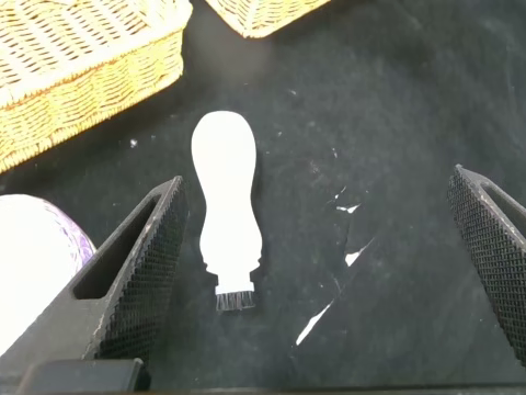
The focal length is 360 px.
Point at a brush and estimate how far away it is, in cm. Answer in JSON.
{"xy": [225, 209], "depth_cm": 25.3}
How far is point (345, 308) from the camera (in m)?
0.27
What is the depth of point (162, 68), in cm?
28.7
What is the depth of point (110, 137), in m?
0.27
